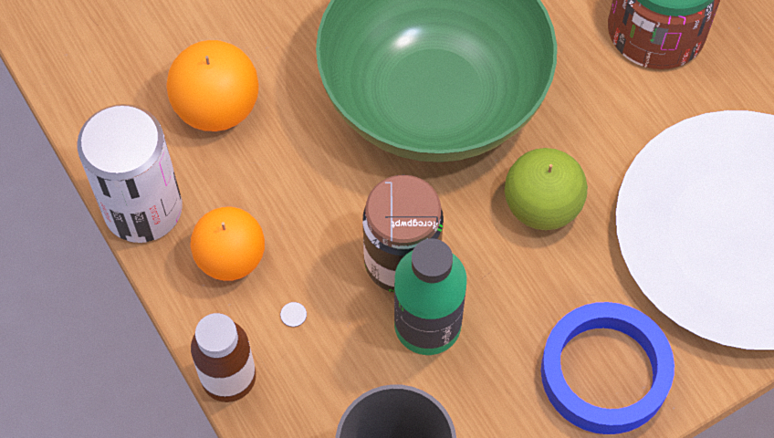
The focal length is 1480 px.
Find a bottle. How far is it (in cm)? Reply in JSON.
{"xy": [223, 358], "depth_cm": 109.2}
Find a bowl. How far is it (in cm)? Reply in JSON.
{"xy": [436, 71], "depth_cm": 128.7}
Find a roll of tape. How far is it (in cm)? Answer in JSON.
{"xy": [627, 326], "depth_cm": 117.1}
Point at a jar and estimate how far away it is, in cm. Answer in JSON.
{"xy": [398, 224], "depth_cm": 111.6}
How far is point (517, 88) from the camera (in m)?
1.26
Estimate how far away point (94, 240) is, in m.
2.25
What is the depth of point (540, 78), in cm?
124.0
